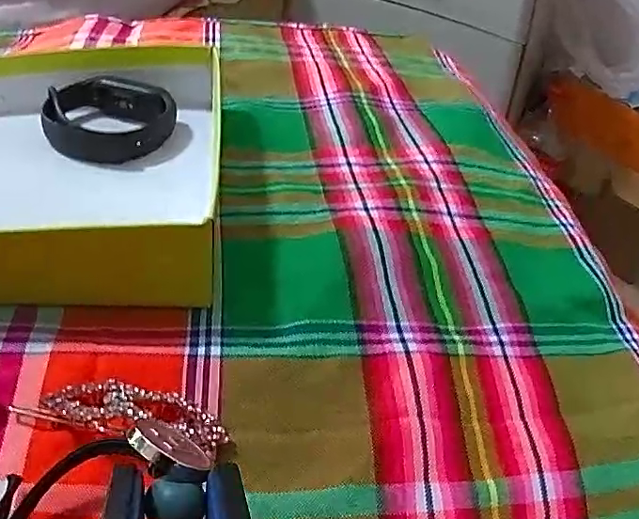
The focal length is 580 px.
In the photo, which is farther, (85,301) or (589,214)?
(589,214)

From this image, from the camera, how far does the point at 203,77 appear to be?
0.277 meters

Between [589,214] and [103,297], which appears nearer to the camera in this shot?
[103,297]

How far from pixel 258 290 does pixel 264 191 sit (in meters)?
0.059

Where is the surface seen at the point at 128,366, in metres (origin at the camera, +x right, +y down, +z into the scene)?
(-0.056, 0.031, 0.160)

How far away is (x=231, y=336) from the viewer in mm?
175

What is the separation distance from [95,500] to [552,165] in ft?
3.353

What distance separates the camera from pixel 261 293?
191 mm

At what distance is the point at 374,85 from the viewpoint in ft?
1.075

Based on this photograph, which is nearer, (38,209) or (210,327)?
(210,327)

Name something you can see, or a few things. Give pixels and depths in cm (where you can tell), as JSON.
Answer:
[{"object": "black cord bracelet", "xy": [61, 469]}, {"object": "rhinestone clip", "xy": [127, 408]}, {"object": "metal disc", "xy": [169, 446], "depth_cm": 11.6}]

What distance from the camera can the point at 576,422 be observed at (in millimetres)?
170

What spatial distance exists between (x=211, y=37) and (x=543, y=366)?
0.927 ft

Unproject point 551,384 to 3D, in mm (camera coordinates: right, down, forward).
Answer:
(79, 38, 180)

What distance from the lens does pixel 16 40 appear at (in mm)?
344

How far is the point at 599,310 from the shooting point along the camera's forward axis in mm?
210

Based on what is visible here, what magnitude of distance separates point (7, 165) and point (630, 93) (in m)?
1.076

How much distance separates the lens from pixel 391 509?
140 millimetres
